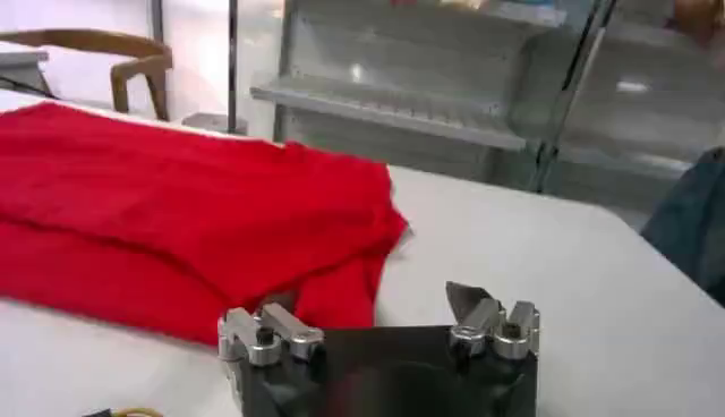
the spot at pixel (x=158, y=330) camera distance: 22 centimeters
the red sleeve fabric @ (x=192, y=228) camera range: 32 centimeters
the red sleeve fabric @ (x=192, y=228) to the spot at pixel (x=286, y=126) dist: 137 centimeters
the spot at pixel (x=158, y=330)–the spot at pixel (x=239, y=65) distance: 107 centimeters
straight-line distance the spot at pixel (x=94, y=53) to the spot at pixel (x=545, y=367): 227 centimeters
